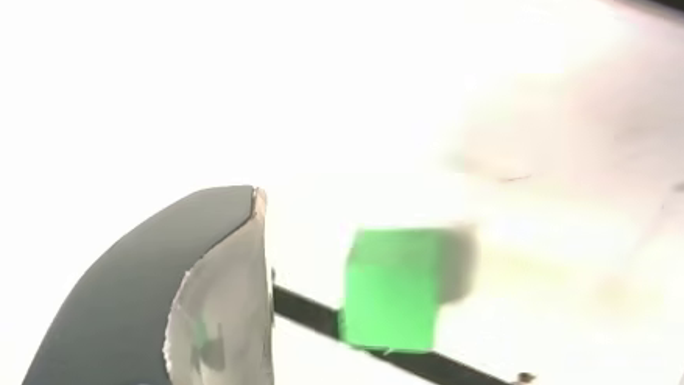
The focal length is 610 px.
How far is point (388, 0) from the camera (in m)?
0.240
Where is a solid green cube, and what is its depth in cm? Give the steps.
Position in the image: (391, 306)
Opposite edges: (389, 349), (392, 229)
Apparent size = sqrt((392 - 389)^2 + (349 - 229)^2) = 120 px
True size ≈ 5.5 cm
Distance = focal length * true size / apparent size = 610 * 5.5 / 120 = 28.0 cm
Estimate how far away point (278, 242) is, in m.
0.303
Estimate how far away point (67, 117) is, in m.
0.308
